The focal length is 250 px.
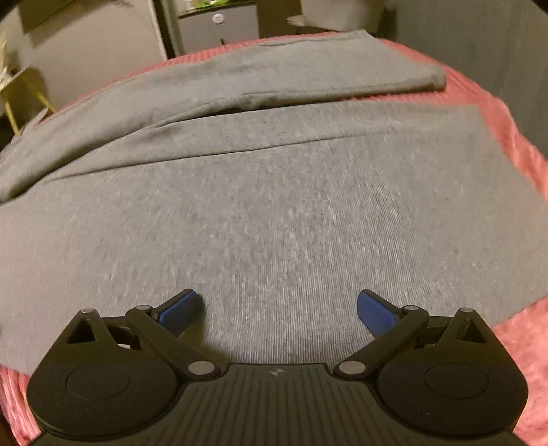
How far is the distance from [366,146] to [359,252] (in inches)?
4.17

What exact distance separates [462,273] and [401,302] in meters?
0.054

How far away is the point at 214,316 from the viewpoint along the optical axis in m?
0.133

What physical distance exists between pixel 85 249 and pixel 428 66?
46.8 cm

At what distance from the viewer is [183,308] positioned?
4.21 inches

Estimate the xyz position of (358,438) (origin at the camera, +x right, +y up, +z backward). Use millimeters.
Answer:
(15, -38, -35)

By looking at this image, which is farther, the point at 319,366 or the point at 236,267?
the point at 236,267

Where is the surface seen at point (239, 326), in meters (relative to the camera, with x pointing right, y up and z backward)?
(-0.023, -0.049, -0.129)

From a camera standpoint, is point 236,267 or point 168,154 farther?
point 168,154

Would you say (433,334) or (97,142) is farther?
(97,142)

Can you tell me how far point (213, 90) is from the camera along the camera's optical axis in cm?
24.4

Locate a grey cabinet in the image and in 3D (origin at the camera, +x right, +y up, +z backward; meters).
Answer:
(219,24), at (-0.315, 1.070, -0.942)

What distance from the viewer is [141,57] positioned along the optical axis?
1.256m

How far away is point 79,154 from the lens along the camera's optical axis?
0.687ft

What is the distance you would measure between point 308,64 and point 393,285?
1.067 feet

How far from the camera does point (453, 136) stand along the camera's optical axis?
21.4cm

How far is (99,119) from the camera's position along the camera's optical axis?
0.796ft

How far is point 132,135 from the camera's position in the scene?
0.209 metres
